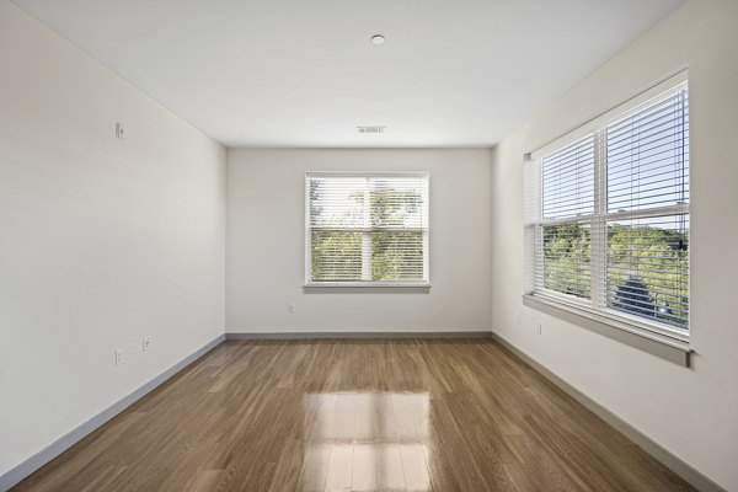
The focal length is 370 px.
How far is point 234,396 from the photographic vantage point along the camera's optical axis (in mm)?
3148

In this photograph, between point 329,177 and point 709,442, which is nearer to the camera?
point 709,442

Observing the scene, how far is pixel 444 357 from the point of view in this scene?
420 cm

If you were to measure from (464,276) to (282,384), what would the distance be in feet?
9.26

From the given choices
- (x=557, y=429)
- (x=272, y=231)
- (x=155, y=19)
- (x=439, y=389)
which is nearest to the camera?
(x=155, y=19)

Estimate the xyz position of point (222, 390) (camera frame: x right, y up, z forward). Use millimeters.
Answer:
(-1320, -1298, 3289)

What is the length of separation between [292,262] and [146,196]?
82.4 inches

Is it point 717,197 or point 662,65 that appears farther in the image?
point 662,65

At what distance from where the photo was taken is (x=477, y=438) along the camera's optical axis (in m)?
2.45

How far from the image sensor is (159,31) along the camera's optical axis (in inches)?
89.0

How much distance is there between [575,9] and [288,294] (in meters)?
4.22

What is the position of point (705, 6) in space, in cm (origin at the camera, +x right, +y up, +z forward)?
(177, 126, 192)

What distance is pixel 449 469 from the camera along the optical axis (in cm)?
212

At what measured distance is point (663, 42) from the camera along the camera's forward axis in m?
2.18

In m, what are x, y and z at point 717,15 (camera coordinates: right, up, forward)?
(1.77, 1.17, 1.86)

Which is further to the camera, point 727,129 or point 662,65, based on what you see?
point 662,65

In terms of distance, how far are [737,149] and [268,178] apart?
4534 millimetres

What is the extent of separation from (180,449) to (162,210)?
2.14 meters

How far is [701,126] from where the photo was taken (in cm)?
195

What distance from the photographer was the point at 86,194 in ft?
8.30

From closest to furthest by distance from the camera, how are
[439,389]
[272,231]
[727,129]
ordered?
1. [727,129]
2. [439,389]
3. [272,231]

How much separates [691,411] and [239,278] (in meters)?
4.65

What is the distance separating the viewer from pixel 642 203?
2436 mm
